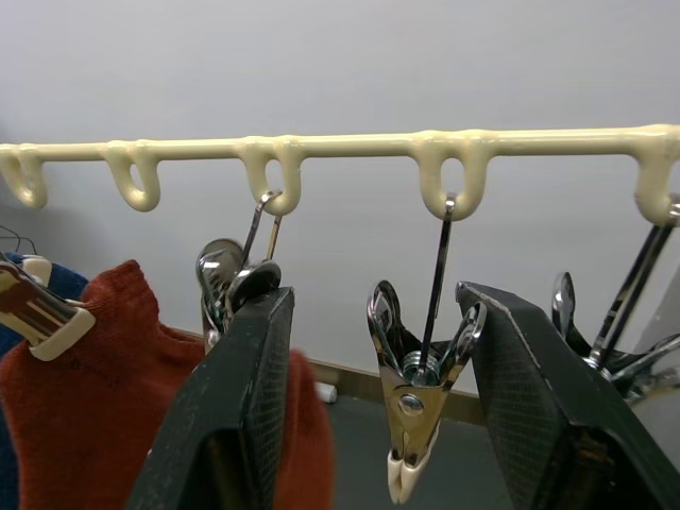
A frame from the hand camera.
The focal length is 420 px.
Q: is the spot at pixel (230, 335) more distant from the lens than the empty clip at pixel (417, 400)
True or false?
A: false
Q: Which has more distance from the camera: the spot at pixel (436, 368) or the spot at pixel (536, 356)? Reply in plain English.
A: That's the spot at pixel (436, 368).
Q: Is the spot at pixel (446, 381) set back farther from the camera than the spot at pixel (533, 385)? True or false?
A: true
Q: Is the spot at pixel (558, 356) in excess of 5.9 inches from the lens? True or false?
A: false
Q: depth of the spot at pixel (542, 319)
Reply in plain English.
A: I'd say 3.0 inches.
Q: Estimate the real-world distance between the empty clip at pixel (417, 400) and the spot at pixel (536, 356). Reply in plain English.
A: The distance is about 1.5 inches.
Q: Let me check the distance from the spot at pixel (436, 368) to the spot at pixel (533, 385). Reply in plain English.
A: Somewhere around 1.3 inches.
